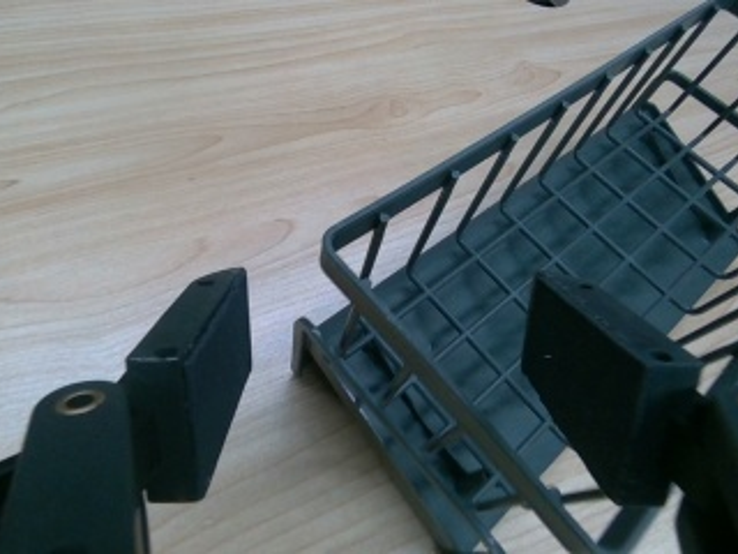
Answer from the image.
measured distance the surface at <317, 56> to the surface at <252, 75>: 4 cm
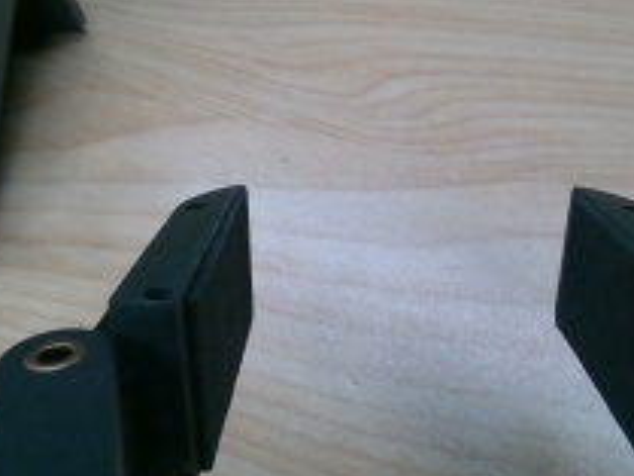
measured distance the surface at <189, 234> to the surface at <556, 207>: 10 cm
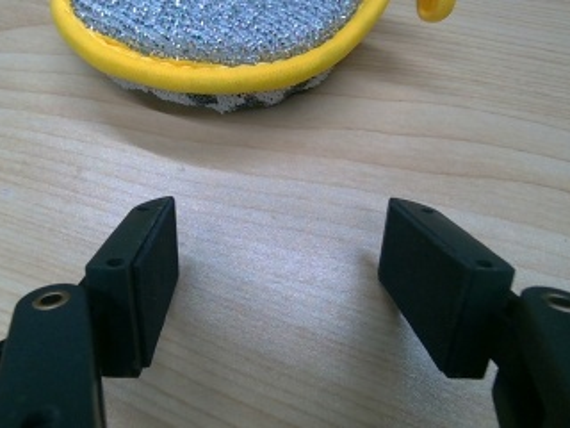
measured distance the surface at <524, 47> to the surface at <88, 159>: 17 cm
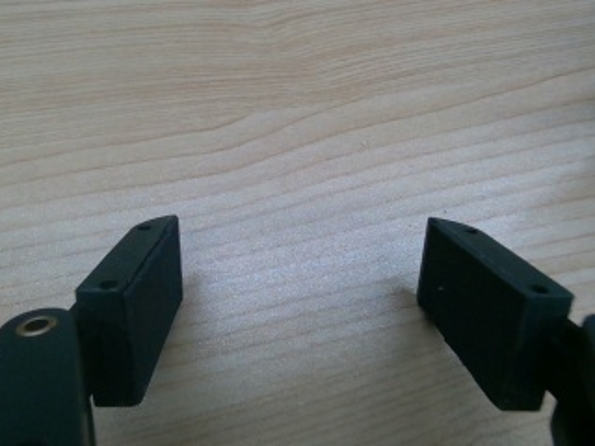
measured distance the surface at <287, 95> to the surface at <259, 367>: 10 cm
